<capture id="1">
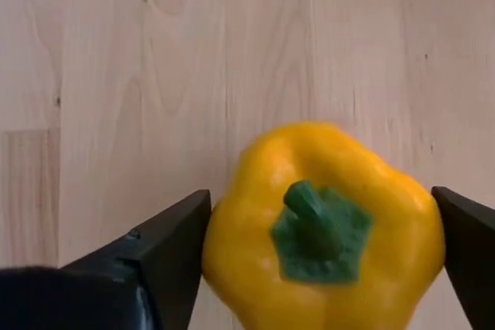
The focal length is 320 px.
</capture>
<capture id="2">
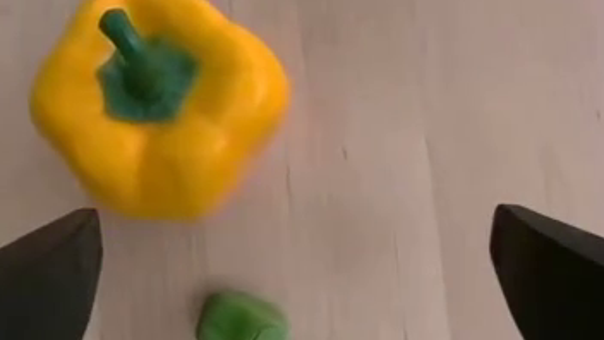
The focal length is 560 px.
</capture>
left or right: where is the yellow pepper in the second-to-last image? Right.
